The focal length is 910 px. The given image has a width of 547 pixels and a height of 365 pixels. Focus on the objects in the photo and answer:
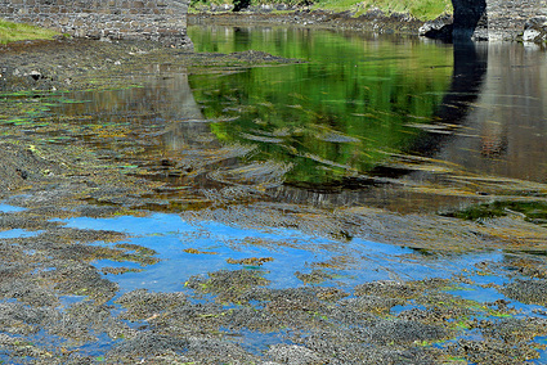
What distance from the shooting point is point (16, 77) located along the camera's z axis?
17693 mm

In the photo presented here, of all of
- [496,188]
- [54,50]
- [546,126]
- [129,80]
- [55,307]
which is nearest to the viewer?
[55,307]

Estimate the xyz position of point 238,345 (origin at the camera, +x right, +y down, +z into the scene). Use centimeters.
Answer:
(-18, 82, 476)

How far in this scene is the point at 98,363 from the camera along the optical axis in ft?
14.6

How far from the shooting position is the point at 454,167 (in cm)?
1010

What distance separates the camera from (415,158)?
10.7 metres

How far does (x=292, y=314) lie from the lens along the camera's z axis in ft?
17.2

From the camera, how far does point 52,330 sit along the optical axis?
16.1 ft

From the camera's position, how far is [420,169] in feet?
33.1

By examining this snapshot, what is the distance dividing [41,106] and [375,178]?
6894mm

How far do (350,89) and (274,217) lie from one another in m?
11.1

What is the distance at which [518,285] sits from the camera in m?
5.80

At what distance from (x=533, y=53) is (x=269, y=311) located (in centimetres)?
2459

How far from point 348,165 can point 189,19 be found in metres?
45.9

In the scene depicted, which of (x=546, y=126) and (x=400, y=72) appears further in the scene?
(x=400, y=72)

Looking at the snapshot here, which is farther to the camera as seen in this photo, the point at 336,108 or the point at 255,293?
the point at 336,108

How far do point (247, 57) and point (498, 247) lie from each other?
19574mm

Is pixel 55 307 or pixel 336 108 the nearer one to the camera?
pixel 55 307

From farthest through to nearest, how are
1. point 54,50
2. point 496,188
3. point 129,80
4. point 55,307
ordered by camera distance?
point 54,50 > point 129,80 > point 496,188 > point 55,307

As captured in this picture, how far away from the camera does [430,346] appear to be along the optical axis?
15.5ft

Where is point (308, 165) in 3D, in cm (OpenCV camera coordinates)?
(39, -20, 1026)

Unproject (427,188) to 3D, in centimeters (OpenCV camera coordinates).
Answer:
(153, 5, 902)

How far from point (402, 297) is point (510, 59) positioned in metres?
21.2
